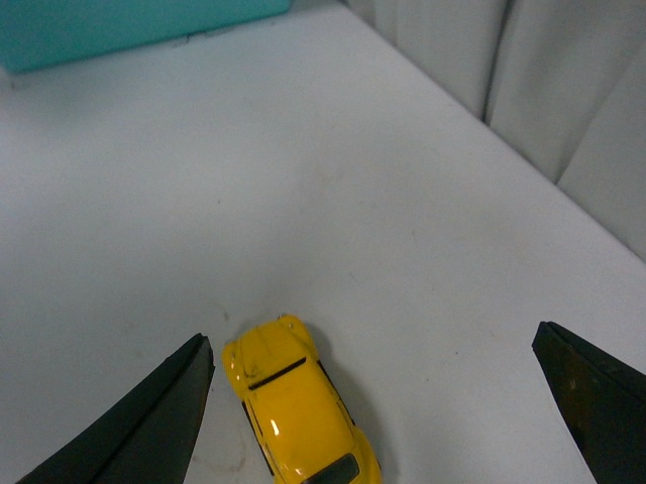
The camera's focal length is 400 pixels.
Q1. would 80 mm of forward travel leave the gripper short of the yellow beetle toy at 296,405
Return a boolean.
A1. False

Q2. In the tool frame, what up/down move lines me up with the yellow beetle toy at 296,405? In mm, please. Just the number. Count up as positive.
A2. -78

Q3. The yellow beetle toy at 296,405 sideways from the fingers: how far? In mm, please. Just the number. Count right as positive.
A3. -20

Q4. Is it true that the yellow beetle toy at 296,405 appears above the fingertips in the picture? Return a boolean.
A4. False

